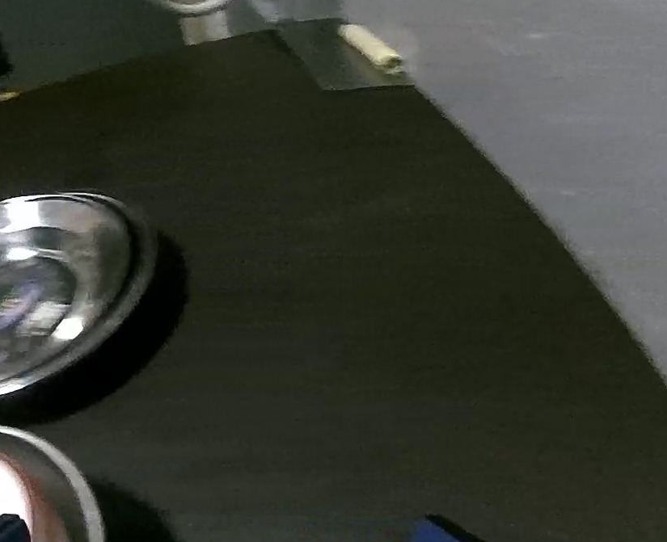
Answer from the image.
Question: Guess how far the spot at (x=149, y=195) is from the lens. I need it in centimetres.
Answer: 40.3 cm.

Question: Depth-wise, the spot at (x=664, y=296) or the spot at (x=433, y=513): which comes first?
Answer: The spot at (x=433, y=513).

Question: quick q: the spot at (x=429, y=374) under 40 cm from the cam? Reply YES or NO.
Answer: YES.

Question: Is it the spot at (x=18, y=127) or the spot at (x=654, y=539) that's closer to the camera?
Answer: The spot at (x=654, y=539).

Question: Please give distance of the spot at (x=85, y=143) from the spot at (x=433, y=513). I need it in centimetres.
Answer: 40.9 cm.

